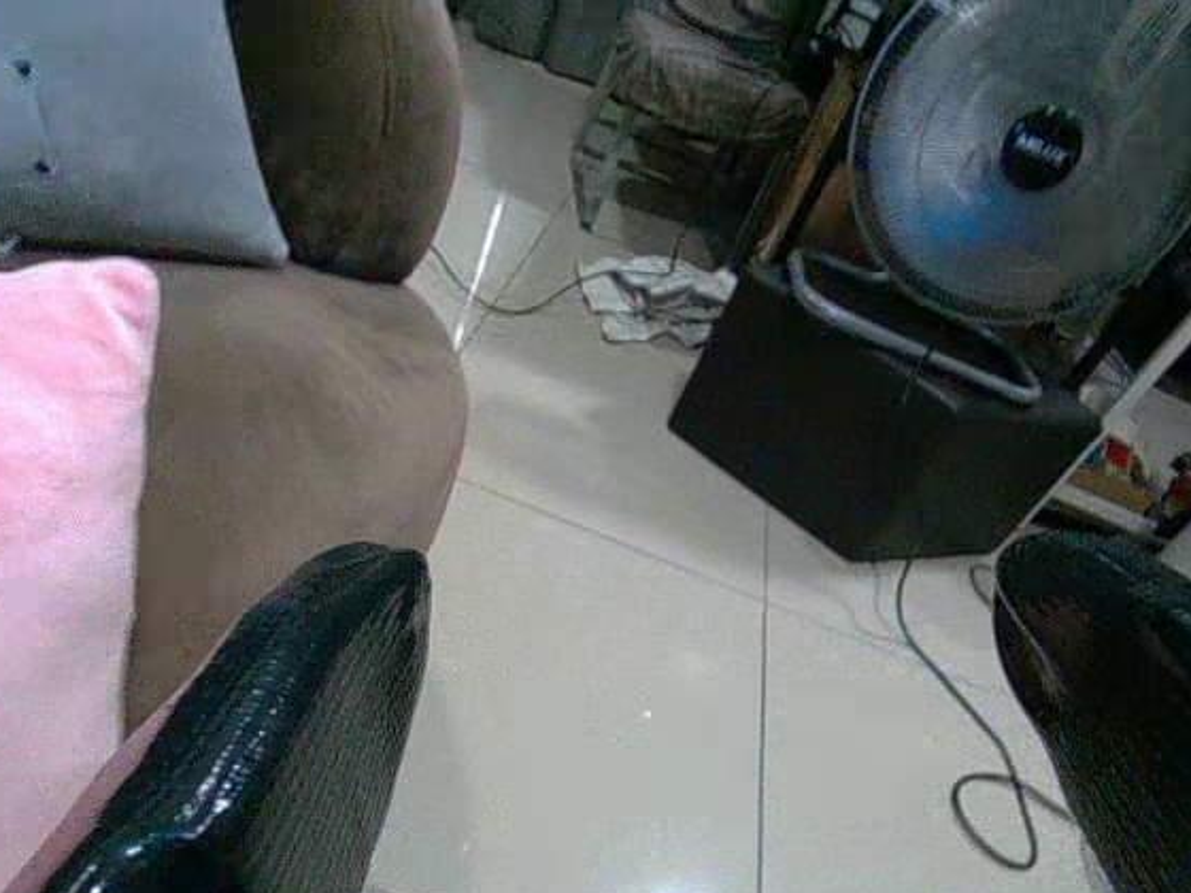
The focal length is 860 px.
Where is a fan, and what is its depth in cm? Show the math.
Pixel: (1034, 152)
Edges: (862, 96), (1181, 231)
Span in the image = √((1181 − 862)² + (231 − 96)²) = 346 px
True span ≈ 46.7 cm
Distance = focal length × true span / span in the image = 860 × 46.7 / 346 = 116.1 cm
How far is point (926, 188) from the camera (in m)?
1.177
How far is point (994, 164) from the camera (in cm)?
113.8
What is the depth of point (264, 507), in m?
0.516
